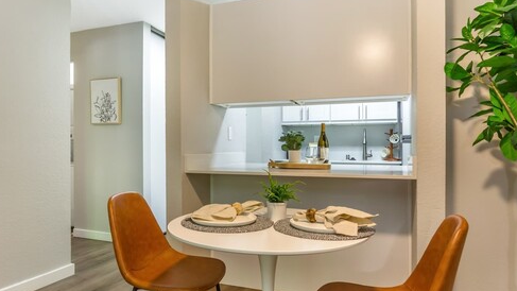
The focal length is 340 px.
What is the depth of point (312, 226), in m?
1.41
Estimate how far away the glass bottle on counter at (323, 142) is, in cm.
249.2
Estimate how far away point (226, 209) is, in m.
1.55
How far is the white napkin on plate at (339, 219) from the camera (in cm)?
141.9
